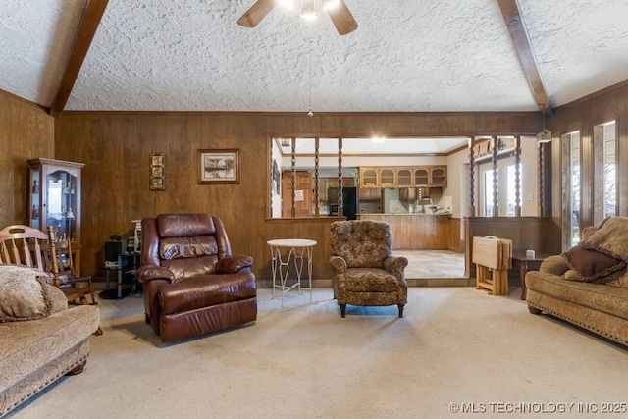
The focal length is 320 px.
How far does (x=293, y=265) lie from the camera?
4676 mm

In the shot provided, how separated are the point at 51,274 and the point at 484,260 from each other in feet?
16.1

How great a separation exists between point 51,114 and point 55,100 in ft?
1.15

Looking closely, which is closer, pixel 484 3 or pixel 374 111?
pixel 484 3

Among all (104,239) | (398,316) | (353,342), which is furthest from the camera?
(104,239)

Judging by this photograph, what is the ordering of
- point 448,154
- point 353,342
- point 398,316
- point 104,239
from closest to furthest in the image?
point 353,342
point 398,316
point 104,239
point 448,154

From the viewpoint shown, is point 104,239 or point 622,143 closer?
point 622,143

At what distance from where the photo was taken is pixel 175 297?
260 cm

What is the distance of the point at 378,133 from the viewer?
4777mm

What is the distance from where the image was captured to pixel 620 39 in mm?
3107

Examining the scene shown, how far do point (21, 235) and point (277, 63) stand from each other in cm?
309

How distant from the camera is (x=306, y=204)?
887 centimetres

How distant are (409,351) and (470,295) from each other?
6.81 feet

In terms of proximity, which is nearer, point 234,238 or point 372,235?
point 372,235

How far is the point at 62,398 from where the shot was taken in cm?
189

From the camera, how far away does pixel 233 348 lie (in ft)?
8.35

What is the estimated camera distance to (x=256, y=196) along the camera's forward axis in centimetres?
463

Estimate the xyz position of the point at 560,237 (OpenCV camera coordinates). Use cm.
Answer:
(350, 40, 452)

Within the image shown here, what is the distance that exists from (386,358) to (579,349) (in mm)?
1570

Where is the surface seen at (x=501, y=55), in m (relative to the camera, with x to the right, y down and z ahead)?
(2.10, -1.72, 3.57)

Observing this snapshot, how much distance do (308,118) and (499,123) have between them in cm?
289

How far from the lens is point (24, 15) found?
2854mm

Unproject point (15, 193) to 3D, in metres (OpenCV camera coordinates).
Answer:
(-3.55, -0.19, 3.79)
